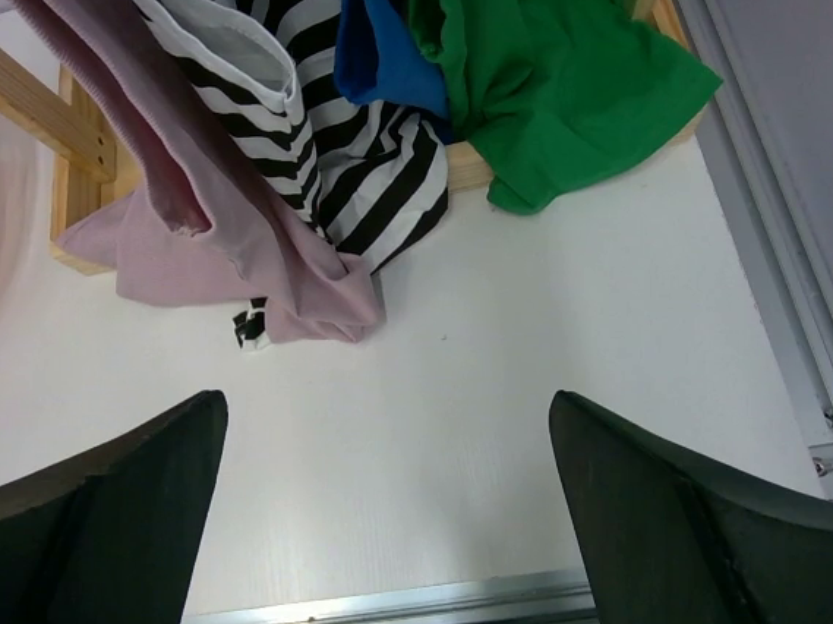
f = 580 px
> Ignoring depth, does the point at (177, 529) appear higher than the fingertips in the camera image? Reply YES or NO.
NO
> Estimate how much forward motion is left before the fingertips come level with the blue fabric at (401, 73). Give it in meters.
roughly 0.241 m
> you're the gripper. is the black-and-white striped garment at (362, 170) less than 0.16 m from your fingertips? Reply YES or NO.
NO
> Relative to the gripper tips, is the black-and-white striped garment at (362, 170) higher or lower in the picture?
higher
